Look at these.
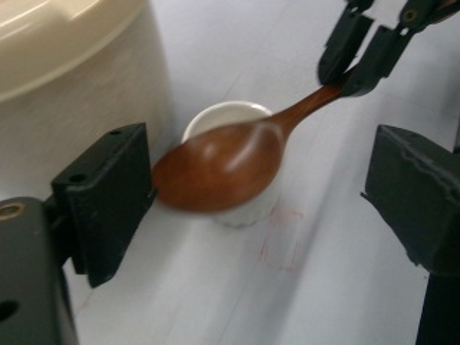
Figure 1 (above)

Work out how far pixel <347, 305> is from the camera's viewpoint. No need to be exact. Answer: 8 inches
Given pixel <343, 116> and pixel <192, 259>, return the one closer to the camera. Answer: pixel <192, 259>
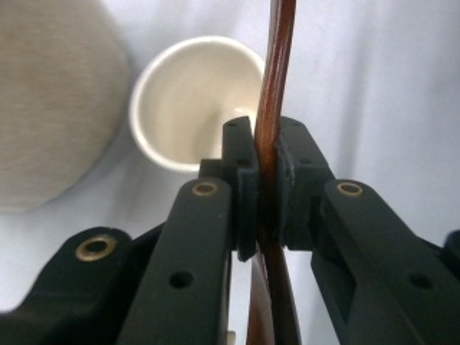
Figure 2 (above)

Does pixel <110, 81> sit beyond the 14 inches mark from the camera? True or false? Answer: false
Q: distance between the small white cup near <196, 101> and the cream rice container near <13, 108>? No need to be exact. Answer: 3 inches
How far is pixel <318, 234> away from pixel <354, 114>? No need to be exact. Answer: 5 inches
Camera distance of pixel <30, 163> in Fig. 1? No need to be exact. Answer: 7 inches
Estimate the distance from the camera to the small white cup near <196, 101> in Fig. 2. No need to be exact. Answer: 7 inches
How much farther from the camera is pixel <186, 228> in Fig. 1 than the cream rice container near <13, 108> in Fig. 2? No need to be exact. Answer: 4 inches
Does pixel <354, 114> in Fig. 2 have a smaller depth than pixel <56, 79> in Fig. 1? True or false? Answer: false
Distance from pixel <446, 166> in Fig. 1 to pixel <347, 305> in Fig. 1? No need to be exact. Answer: 6 inches
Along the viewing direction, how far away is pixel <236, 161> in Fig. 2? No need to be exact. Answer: 4 inches
